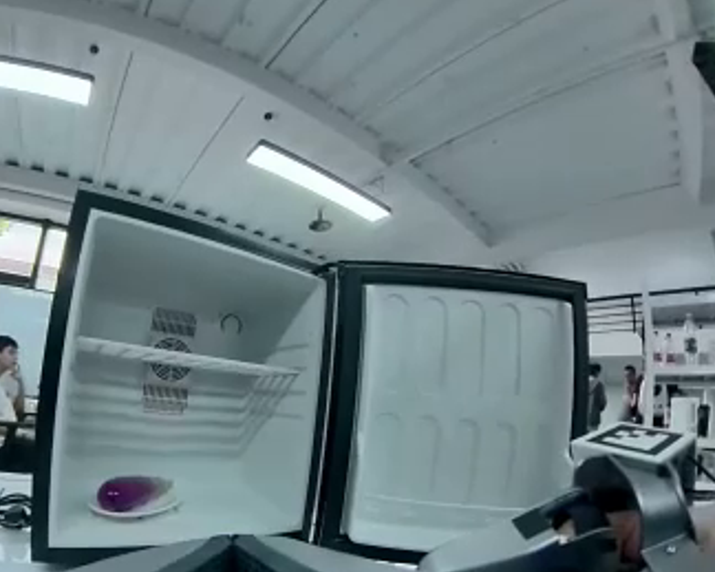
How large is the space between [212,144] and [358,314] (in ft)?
9.321

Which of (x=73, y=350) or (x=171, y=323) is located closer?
(x=73, y=350)

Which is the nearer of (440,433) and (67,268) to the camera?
(67,268)

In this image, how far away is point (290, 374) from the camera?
0.628m

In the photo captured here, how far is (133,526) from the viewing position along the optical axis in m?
0.328

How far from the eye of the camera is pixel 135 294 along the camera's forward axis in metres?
0.566

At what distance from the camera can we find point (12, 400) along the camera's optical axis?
1.449 meters

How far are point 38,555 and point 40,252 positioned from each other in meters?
3.923

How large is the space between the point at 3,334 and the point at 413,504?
325.6cm

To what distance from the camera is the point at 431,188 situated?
137.24 inches

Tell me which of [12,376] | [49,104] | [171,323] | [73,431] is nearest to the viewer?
[73,431]

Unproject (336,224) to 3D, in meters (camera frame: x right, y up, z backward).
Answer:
(-0.238, 0.755, -4.279)

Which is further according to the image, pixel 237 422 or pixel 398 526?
pixel 237 422

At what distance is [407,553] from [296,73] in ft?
8.814

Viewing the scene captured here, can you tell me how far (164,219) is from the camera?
1.472ft

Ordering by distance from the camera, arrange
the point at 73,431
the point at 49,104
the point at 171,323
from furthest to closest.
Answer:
the point at 49,104
the point at 171,323
the point at 73,431

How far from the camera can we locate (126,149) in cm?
261.3

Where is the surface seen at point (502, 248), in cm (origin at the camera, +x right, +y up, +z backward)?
(173.8, 48.3, -431.5)

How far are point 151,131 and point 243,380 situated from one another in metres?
2.766

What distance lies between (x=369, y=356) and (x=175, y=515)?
0.442 m

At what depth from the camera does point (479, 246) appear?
15.153 feet

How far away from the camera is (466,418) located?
566 millimetres

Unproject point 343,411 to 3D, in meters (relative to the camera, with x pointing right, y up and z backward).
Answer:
(-0.016, -0.207, -0.544)
